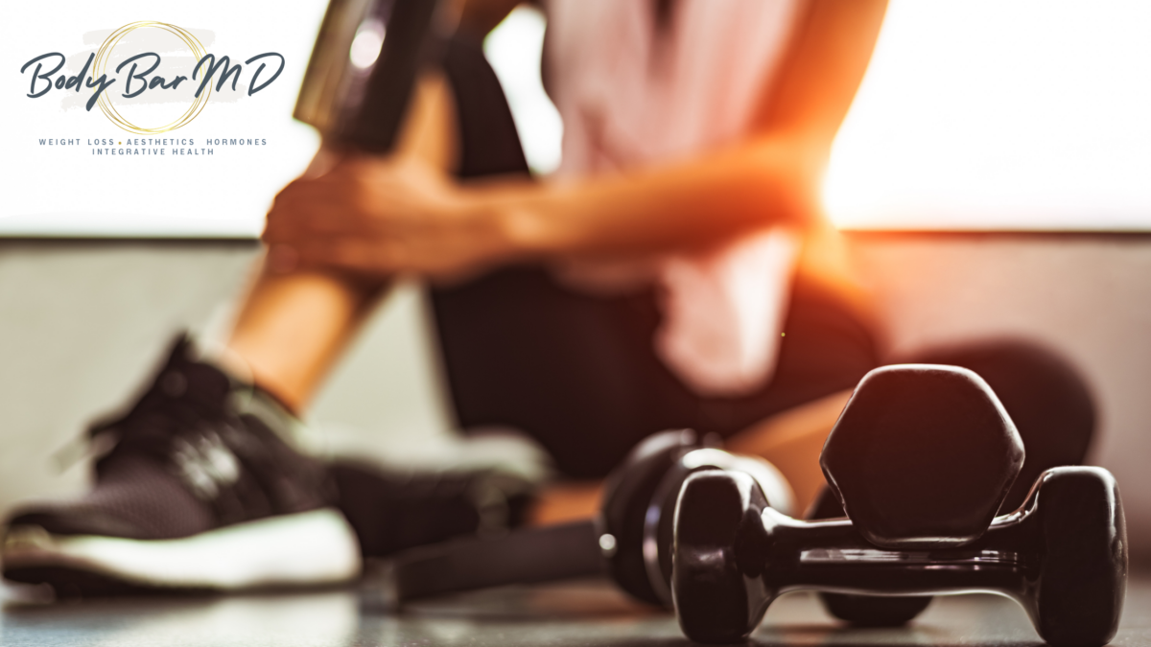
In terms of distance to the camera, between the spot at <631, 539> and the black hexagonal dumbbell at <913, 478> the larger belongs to the spot at <631, 539>.
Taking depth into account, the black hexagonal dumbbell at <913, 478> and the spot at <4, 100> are 21.5 inches apart.
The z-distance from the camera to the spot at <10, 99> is 30.3 inches.
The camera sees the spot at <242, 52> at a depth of 29.9 inches.
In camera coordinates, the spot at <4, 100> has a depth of 30.4 inches.
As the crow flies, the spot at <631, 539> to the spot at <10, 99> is 17.0 inches.
